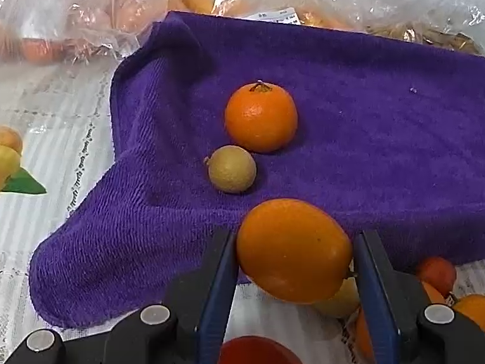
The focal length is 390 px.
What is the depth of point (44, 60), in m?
0.258
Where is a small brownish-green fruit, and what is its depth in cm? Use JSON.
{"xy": [231, 168], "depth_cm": 19.0}
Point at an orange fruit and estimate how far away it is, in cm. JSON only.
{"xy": [294, 250], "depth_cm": 10.8}
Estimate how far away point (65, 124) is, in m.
0.218
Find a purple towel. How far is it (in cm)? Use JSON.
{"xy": [385, 108], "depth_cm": 30.5}
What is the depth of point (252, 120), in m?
0.213
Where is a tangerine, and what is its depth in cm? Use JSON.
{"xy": [261, 115], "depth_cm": 21.4}
